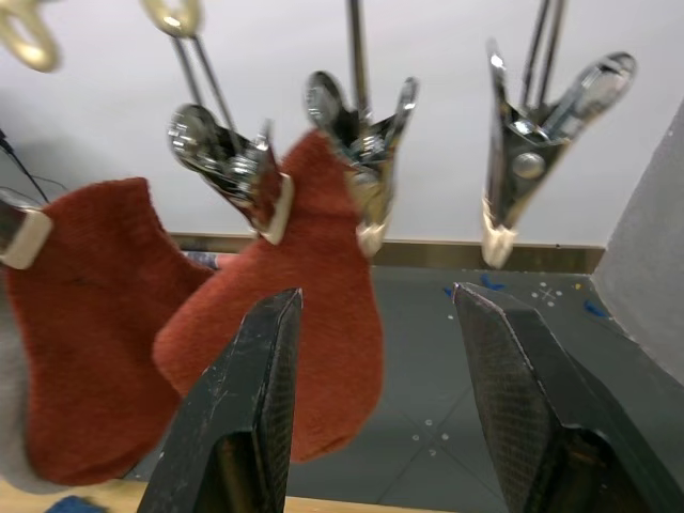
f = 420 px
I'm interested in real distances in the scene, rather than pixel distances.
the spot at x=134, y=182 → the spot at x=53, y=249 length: 4.5 centimeters
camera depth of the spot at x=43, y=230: 17.0 centimeters
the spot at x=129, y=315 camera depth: 21.2 centimeters
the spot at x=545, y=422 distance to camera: 6.2 centimeters
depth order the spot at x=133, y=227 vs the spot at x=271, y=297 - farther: The spot at x=133, y=227
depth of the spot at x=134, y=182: 19.7 centimeters
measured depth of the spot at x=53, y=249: 17.9 centimeters
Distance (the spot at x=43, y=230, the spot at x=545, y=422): 19.2 centimeters
